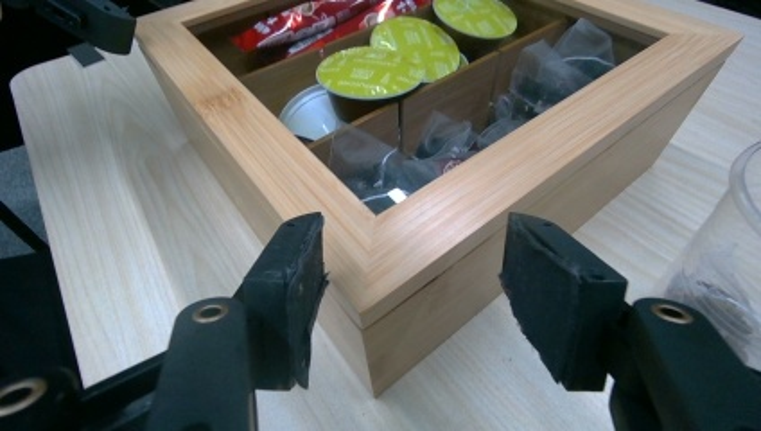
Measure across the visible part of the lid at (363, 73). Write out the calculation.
True size ≈ 5.1 cm
Edge pixels: (316, 73), (422, 73)
Apparent size = 422 - 316 = 106 px
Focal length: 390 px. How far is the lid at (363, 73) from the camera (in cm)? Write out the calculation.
Depth = focal length · true size / apparent size = 390 · 5.1 / 106 = 18.8 cm
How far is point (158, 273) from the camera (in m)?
0.216
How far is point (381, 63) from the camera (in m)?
0.192
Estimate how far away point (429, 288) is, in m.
0.126
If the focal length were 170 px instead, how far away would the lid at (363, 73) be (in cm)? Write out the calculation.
Depth = focal length · true size / apparent size = 170 · 5.1 / 106 = 8.2 cm
